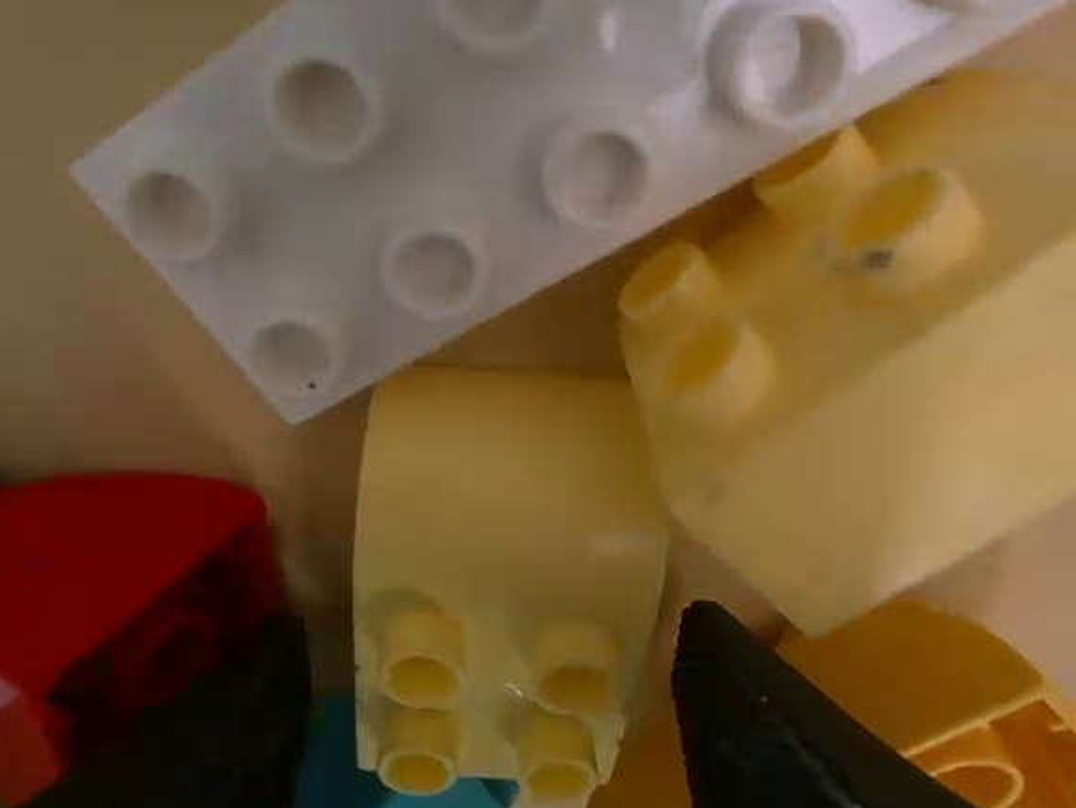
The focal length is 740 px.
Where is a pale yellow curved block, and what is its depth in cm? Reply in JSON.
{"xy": [507, 508], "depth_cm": 7.5}
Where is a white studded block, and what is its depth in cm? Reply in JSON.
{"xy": [438, 153], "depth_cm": 6.6}
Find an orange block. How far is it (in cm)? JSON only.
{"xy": [915, 684], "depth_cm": 8.7}
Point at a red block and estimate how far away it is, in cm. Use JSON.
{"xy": [81, 600], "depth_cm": 7.6}
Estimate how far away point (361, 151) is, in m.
0.064
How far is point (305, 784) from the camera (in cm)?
9.8
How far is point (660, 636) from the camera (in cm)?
10.8
